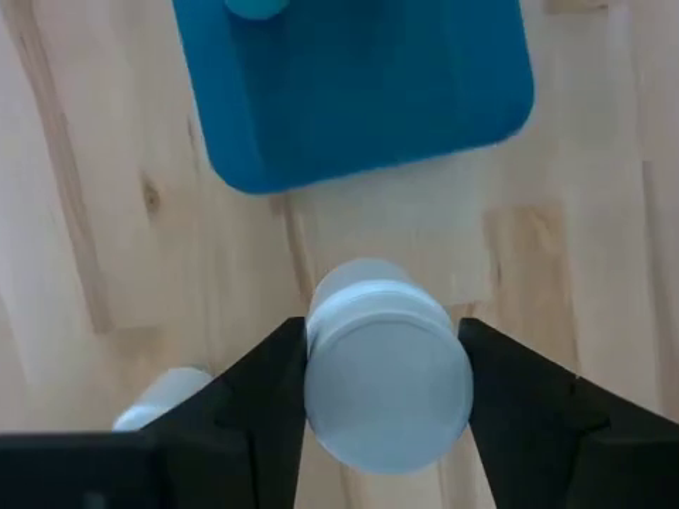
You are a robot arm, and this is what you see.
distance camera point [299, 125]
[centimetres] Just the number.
26.8
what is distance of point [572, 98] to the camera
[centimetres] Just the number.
26.9
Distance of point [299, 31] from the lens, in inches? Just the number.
10.4
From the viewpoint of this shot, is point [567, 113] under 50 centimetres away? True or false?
True
